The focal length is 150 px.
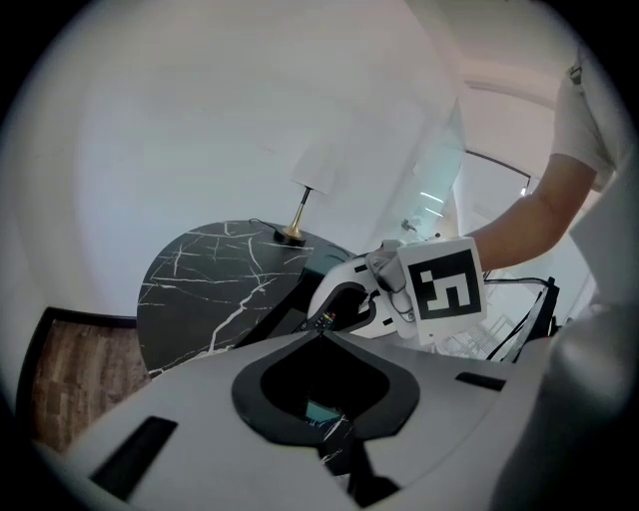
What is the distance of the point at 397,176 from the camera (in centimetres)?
92.8

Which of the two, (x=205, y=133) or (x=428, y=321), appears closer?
(x=428, y=321)

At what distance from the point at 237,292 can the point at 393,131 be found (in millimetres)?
1128

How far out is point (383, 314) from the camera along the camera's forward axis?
15.7 cm

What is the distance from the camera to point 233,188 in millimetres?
514

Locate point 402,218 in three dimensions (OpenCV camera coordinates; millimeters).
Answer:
(720, -325, 1180)

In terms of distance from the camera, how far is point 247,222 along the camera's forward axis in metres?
0.567

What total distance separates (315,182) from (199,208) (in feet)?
1.501

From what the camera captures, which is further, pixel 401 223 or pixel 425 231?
pixel 425 231

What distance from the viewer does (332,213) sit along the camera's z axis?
82.6 cm

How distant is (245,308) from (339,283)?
17.0cm

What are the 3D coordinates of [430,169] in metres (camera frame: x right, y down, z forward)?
(0.994, -0.774, 1.052)

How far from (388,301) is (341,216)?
77.7 cm

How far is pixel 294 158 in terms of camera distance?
0.567m

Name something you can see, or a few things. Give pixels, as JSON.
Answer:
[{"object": "wall", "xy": [199, 119]}]

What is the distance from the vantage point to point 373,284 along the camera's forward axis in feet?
0.525

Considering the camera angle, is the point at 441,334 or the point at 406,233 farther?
the point at 406,233

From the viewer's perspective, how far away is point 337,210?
83.5 centimetres
